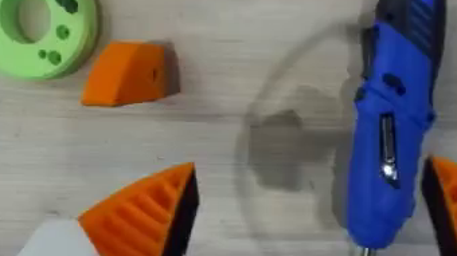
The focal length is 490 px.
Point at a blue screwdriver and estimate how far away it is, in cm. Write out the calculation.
Position in the image: (402, 42)
Edge pixels: (357, 106), (434, 114)
Span in pixels = sqrt((434 - 357)**2 + (114 - 106)**2) = 77 px
Real span ~ 5.2 cm
Distance = focal length * real span / span in pixels = 490 * 5.2 / 77 = 33.1 cm
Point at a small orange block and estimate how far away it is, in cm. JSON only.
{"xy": [127, 81], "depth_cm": 29.5}
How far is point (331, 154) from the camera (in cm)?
36.7
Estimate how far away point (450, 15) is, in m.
0.348
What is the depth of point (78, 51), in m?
0.348
